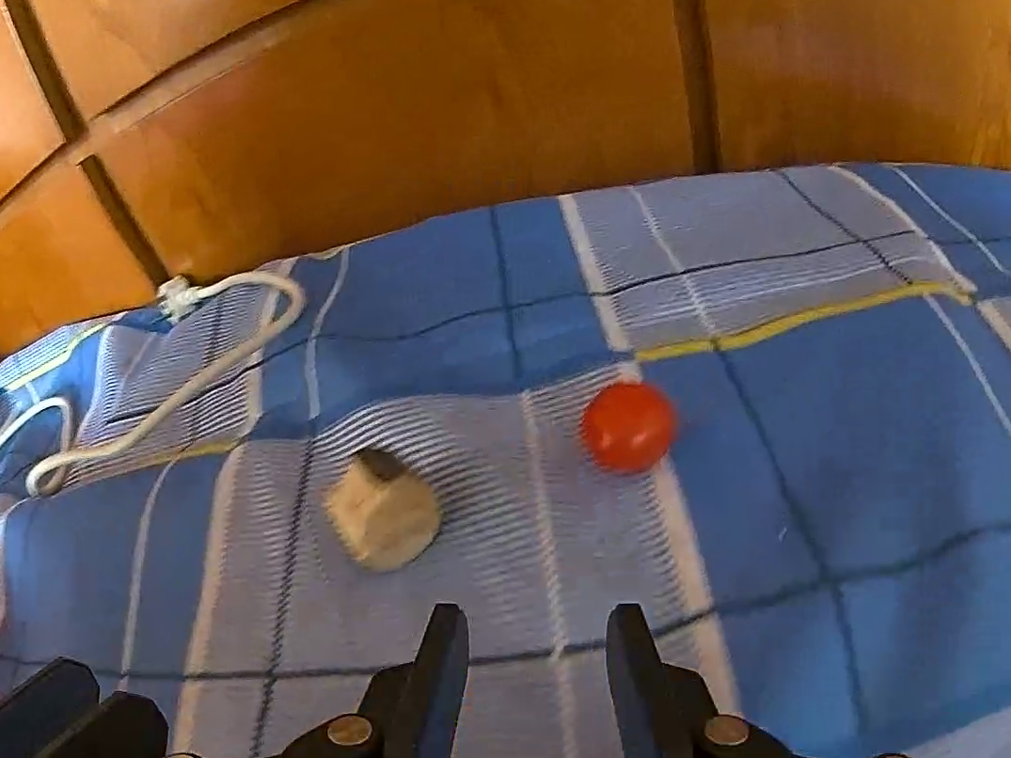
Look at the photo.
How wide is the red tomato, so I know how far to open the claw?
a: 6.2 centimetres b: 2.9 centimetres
b
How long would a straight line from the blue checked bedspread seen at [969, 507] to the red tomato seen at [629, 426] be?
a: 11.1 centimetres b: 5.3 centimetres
a
